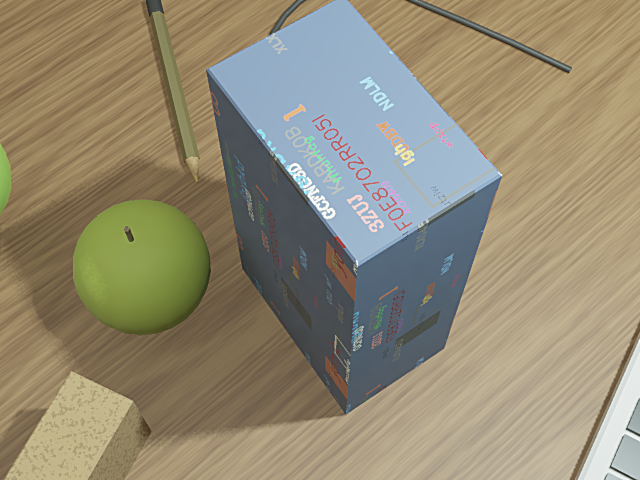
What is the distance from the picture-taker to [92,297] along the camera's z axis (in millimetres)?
414

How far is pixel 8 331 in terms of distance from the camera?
45.2 centimetres

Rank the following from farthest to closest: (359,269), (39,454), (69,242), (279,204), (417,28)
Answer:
(417,28) → (69,242) → (39,454) → (279,204) → (359,269)

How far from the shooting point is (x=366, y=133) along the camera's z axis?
308 millimetres

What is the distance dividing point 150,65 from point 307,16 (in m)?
0.211

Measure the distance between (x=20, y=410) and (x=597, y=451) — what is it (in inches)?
10.14

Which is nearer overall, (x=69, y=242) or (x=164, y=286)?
(x=164, y=286)

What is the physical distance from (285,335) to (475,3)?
224 mm

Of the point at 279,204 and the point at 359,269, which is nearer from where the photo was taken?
the point at 359,269

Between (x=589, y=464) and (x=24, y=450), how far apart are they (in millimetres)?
235

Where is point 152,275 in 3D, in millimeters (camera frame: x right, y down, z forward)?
(-71, 15, 407)

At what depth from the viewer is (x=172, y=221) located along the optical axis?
1.378 feet

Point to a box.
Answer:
[349, 197]

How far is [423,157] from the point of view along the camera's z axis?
30.4 centimetres

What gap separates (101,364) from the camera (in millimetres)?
445

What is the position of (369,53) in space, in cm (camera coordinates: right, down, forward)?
(1.7, -6.3, 32.2)

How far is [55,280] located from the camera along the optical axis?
464 millimetres

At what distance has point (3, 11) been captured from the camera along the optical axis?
537 millimetres
